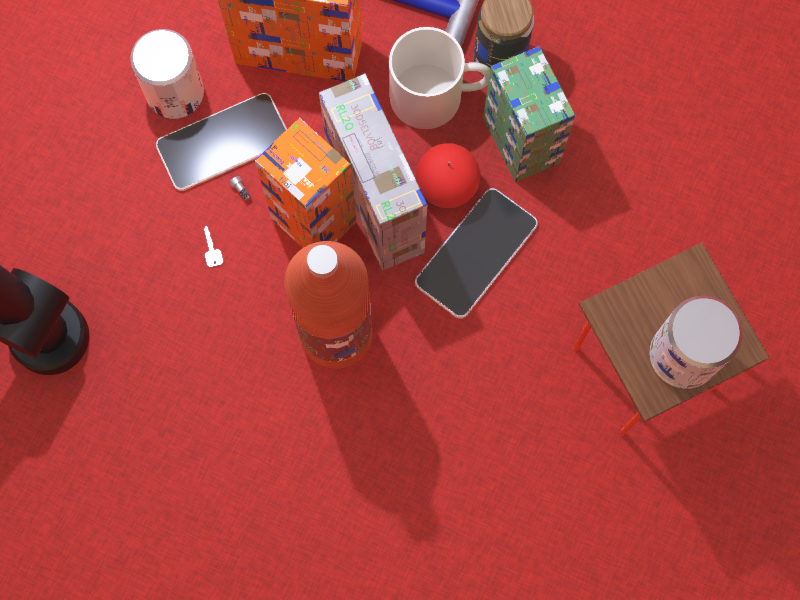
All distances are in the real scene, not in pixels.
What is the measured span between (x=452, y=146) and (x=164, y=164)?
1.189 ft

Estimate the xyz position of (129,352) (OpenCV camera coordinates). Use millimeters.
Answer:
(-327, 64, 1648)

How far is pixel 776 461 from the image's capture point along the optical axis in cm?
161.4

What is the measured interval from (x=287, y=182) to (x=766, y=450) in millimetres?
650

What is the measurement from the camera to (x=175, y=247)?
1.683m

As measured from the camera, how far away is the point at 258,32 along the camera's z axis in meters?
1.645

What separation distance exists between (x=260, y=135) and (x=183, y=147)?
9.7 centimetres

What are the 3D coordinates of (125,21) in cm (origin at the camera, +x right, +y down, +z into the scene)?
(-35.5, -36.0, 176.2)

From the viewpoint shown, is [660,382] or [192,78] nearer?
[660,382]

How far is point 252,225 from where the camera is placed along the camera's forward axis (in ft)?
5.546

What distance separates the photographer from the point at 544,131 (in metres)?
1.569

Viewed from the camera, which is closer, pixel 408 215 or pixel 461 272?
pixel 408 215

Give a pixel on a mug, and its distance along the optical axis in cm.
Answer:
[429, 73], 173.9 cm

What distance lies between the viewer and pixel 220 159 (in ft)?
5.591

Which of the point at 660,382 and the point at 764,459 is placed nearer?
the point at 660,382

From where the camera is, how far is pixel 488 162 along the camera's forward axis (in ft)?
5.617

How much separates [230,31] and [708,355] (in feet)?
2.334

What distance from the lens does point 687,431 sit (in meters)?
1.623
